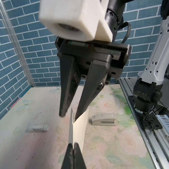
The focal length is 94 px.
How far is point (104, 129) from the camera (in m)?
0.410
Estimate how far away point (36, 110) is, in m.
0.570
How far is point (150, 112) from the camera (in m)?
0.425
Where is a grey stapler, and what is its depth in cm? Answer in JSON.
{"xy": [103, 119], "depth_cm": 41.2}
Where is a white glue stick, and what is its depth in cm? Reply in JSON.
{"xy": [37, 127], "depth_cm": 44.1}
